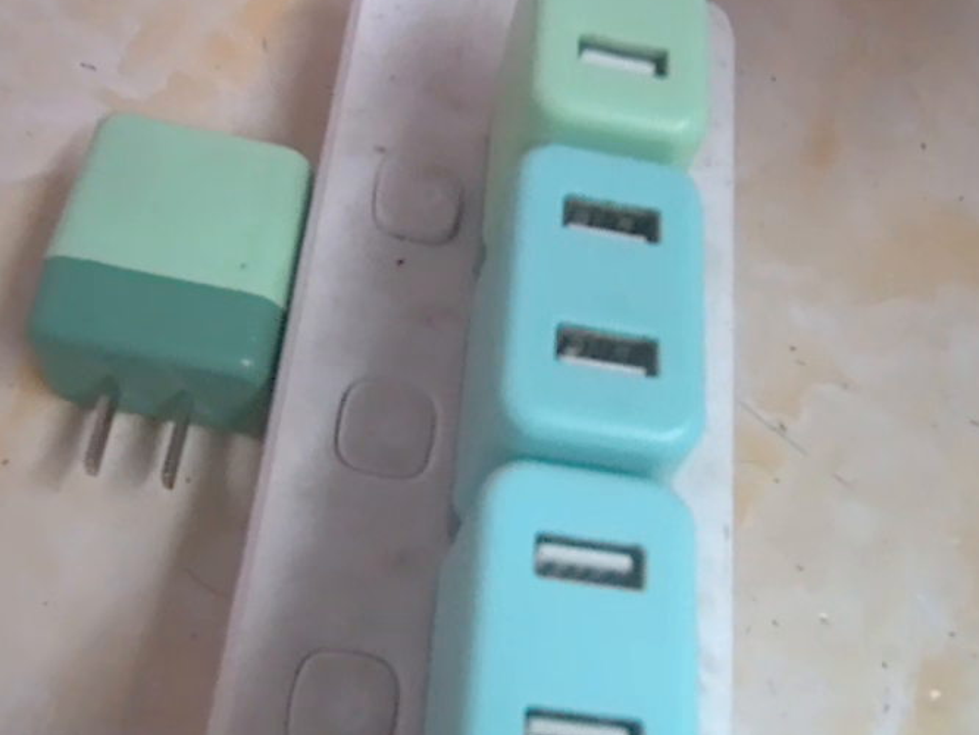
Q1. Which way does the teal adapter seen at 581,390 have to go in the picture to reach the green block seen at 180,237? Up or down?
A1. up

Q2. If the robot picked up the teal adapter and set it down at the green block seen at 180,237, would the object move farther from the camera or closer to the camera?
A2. farther

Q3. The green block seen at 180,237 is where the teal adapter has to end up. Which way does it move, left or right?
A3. left

